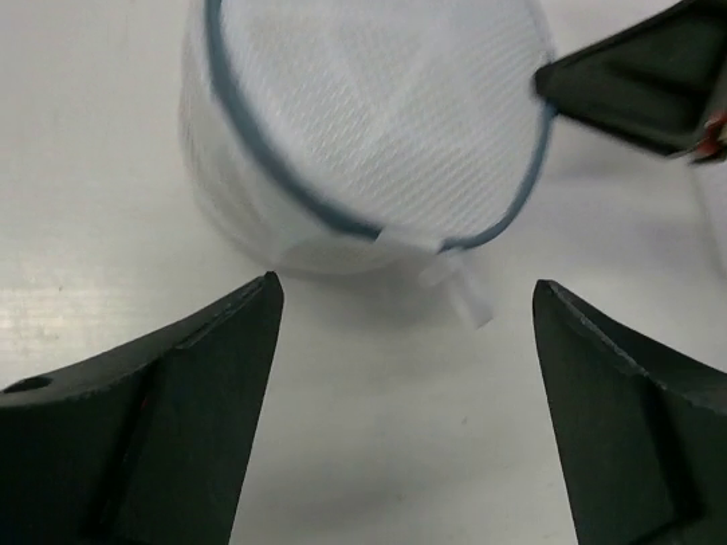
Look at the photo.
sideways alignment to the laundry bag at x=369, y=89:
left 15 mm
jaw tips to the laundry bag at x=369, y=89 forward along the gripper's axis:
74 mm
